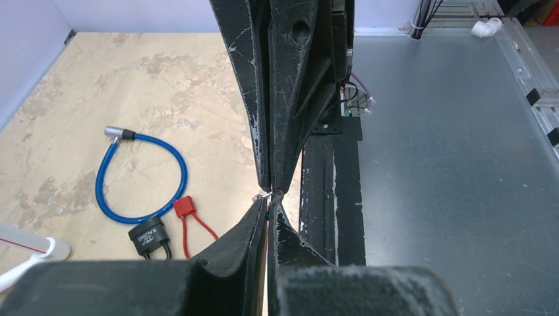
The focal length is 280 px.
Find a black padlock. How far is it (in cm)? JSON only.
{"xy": [148, 234], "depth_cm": 48.3}
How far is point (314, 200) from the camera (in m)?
0.532
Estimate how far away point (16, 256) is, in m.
0.496
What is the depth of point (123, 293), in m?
0.031
